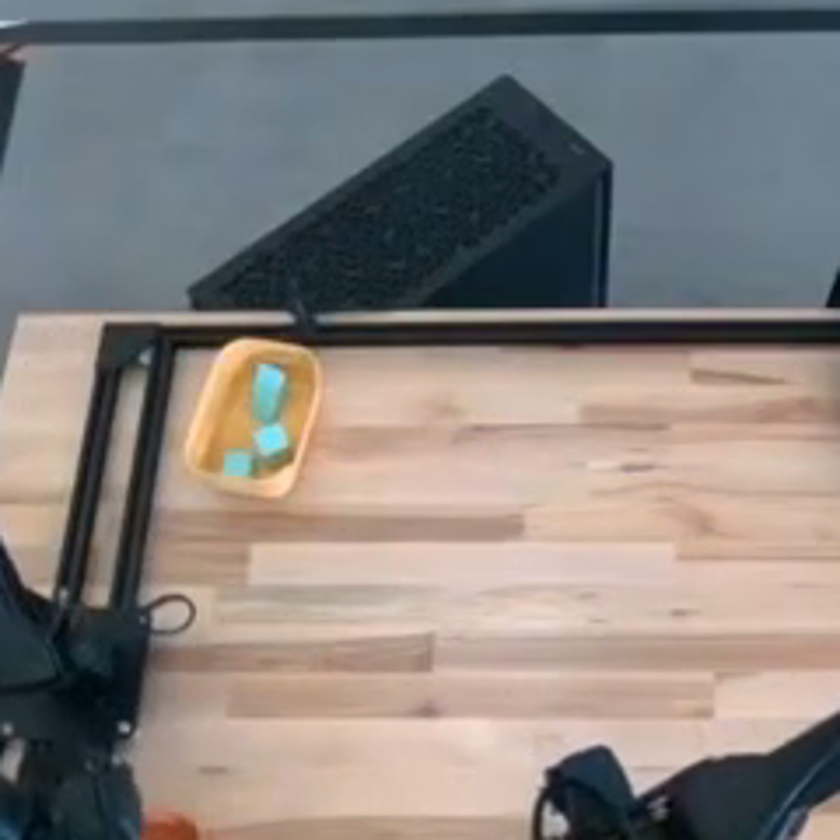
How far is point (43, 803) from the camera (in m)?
0.801
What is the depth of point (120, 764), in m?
0.833
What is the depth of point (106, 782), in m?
0.820
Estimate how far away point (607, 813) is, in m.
0.813
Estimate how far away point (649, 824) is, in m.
0.721
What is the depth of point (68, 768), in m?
0.866
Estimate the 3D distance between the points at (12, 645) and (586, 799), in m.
0.465
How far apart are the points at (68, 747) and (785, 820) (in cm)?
56.3
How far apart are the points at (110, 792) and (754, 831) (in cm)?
46.7
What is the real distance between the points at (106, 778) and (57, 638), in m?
0.143
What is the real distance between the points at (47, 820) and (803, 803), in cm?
53.0
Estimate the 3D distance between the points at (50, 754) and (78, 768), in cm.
3.1
